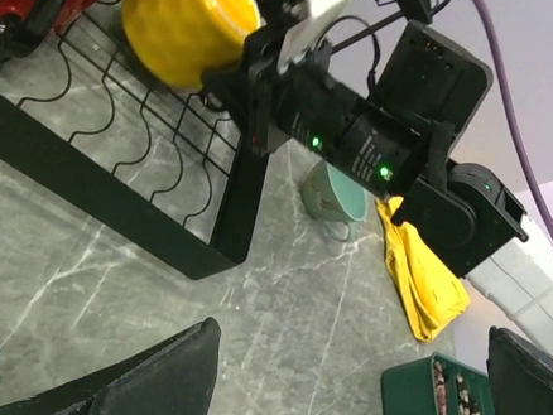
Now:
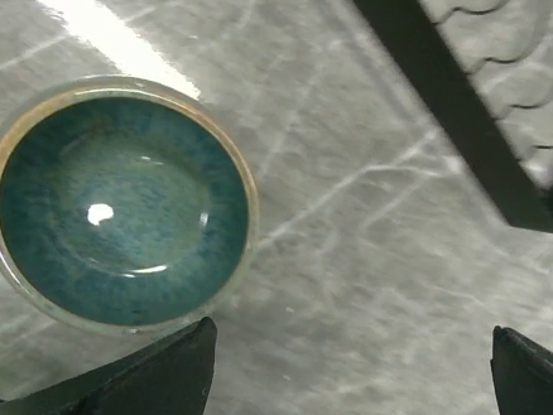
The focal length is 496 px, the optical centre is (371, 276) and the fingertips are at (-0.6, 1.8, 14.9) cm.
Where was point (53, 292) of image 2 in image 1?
out of view
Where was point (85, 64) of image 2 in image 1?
out of view
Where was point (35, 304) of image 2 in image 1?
out of view
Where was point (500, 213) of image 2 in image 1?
[183, 275]
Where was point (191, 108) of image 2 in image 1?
out of view
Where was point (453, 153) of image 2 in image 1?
[123, 242]
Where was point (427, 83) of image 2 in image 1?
[75, 193]
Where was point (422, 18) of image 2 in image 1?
[56, 143]
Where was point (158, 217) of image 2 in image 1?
out of view
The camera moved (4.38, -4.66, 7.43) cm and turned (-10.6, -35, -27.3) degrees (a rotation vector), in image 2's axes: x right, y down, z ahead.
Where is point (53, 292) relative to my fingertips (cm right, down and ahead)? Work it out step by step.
In image 1: out of view, so can't triangulate
Depth ≈ 18.1 cm
Right of the camera ≈ -11.8 cm
Down from the camera ≈ 0.6 cm
Offset = (right, down, depth) − fingertips = (-11.8, 0.6, 18.1) − (-0.6, 1.8, 14.9) = (-11.2, -1.2, 3.2) cm
Would closing now pinch that exact spot? no
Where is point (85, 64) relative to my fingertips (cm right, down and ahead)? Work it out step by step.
In image 1: out of view, so can't triangulate
Depth ≈ 23.3 cm
Right of the camera ≈ -13.7 cm
Down from the camera ≈ -10.1 cm
Offset = (right, down, depth) − fingertips = (-13.7, -10.1, 23.3) − (-0.6, 1.8, 14.9) = (-13.1, -11.9, 8.4) cm
Would closing now pinch that exact spot? no
